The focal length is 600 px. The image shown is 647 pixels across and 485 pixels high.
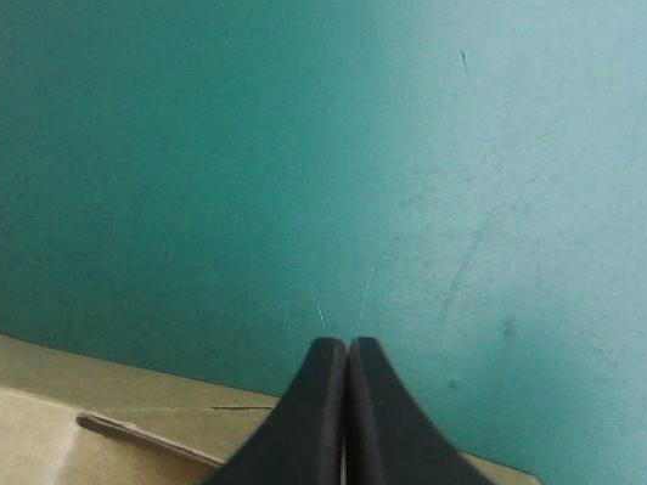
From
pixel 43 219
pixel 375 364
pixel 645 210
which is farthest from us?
pixel 43 219

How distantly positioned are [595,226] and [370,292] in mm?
114

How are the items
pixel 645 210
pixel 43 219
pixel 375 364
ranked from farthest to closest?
pixel 43 219
pixel 645 210
pixel 375 364

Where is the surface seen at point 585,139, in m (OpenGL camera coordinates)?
(0.128, 0.051, -0.291)

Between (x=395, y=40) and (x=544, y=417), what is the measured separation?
0.209 metres

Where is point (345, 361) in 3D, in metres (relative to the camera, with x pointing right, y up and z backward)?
(0.004, -0.021, -0.107)

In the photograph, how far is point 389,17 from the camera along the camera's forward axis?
0.334 metres

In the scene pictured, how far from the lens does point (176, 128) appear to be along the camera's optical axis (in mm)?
366

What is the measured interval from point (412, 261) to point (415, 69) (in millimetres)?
105

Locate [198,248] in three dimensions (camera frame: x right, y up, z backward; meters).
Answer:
(-0.072, -0.003, -0.348)

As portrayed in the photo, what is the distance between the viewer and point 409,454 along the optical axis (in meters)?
0.079

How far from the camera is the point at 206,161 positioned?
0.356 meters

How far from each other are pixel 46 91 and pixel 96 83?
0.038 metres

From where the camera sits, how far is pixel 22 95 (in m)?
0.406

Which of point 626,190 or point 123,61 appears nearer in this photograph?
point 626,190

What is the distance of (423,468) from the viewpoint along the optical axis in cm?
7.6

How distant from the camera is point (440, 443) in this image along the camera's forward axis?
0.271 ft

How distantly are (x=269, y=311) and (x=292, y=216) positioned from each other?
0.053m

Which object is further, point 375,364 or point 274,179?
point 274,179

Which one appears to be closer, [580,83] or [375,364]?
[375,364]

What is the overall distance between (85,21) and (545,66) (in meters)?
0.293

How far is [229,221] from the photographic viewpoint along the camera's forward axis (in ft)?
1.131

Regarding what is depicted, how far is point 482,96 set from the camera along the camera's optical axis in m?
0.310
